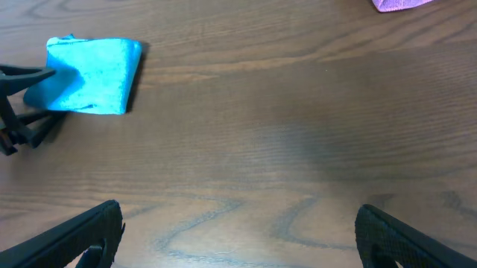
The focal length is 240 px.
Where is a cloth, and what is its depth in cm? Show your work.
Pixel: (95, 63)
Endpoints: (79, 112), (85, 39)
Apparent span = sqrt((85 - 79)^2 + (112 - 39)^2) = 73 px
True span: about 11.4 cm
Depth = focal length * true span / apparent span = 240 * 11.4 / 73 = 37.5 cm
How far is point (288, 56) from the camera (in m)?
0.34
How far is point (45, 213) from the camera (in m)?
0.33
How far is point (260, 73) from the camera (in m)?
0.34
